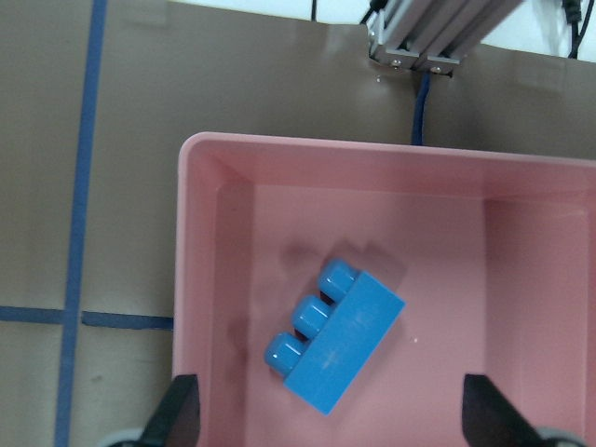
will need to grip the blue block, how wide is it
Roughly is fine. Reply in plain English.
It measures about 59 mm.
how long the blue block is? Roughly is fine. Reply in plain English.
Roughly 93 mm at its longest.
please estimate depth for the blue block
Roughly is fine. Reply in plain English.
Approximately 293 mm.
